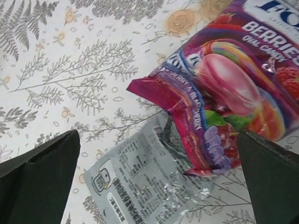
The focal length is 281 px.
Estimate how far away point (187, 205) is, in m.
0.215
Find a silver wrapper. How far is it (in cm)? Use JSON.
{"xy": [143, 192], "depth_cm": 23.0}
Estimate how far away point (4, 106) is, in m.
0.332
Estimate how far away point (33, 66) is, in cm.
33.3
